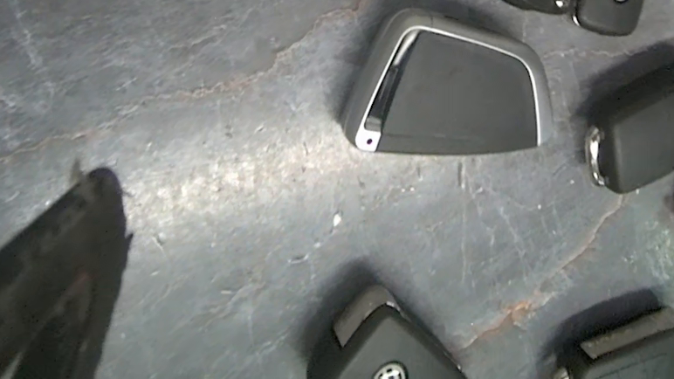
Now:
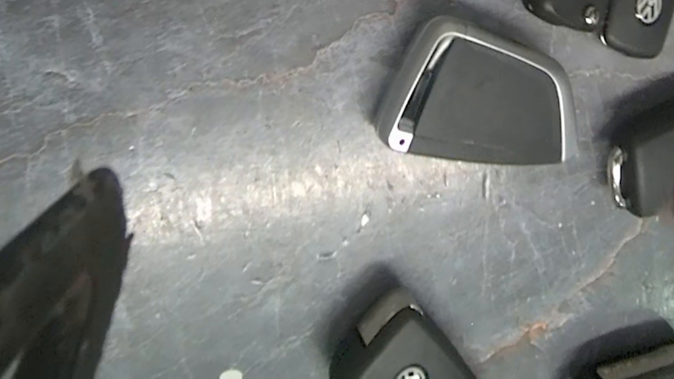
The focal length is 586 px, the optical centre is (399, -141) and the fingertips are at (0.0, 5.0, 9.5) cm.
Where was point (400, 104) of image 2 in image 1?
[365, 103]
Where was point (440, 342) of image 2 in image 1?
[419, 336]
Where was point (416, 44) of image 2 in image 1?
[381, 40]
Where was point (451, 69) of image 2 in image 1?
[418, 64]
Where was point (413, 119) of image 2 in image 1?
[380, 117]
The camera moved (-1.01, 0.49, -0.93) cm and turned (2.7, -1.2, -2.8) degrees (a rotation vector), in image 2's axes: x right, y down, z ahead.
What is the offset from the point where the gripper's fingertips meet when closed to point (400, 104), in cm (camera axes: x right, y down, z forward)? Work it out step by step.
In image 1: (365, 103)
Lens distortion: small
Without the rotation = (365, 103) rotated by (-2.7, 1.2, 2.8) degrees = (364, 134)
Parallax in x = 364 - 400 = -36 px
Pixels from centre = 364 - 399 = -35 px
Depth = (focal length · move right - pixels from centre · move ahead) / parallax = (586 · (-1.01) - (-35) · (-0.93)) / (-36) = (-591.86 - 32.55) / (-36) = -624.41 / (-36) = 17.3 cm
Right of the camera ≈ 0.0 cm
Down from the camera ≈ 6.8 cm
From the fingertips = (right, down, depth) - fingertips = (0.0, 6.8, 17.3) - (0.0, 5.0, 9.5) = (0.0, 1.8, 7.8) cm
Between the fingers? no
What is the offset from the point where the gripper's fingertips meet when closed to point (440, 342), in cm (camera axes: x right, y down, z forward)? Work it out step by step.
In image 1: (419, 336)
Lens distortion: small
Without the rotation = (419, 336) rotated by (-2.7, 1.2, 2.8) degrees = (407, 385)
Parallax in y = 385 - 342 = 43 px
Pixels from centre = 385 - (-141) = 526 px
Depth = (focal length · move down - pixels from centre · move ahead) / parallax = (586 · 0.49 - 526 · (-0.93)) / 43 = (287.14 - (-489.18)) / 43 = 776.32 / 43 = 18.1 cm
Right of the camera ≈ 1.3 cm
Down from the camera ≈ 14.0 cm
From the fingertips = (right, down, depth) - fingertips = (1.3, 14.0, 18.1) - (0.0, 5.0, 9.5) = (1.3, 9.0, 8.6) cm
Between the fingers? no
